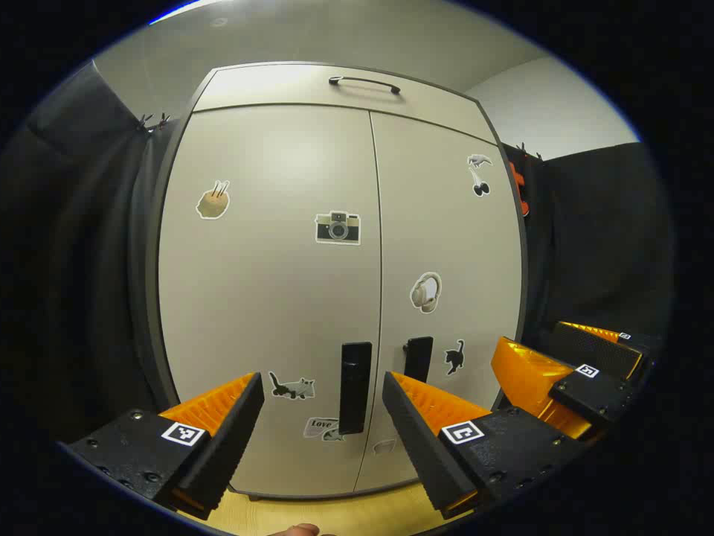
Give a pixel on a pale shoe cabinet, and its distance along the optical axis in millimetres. [292, 298], 229 millimeters
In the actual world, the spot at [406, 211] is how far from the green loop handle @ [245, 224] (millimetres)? I can't tell, because I don't see any green loop handle.
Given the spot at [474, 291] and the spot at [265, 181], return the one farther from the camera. I think the spot at [474, 291].
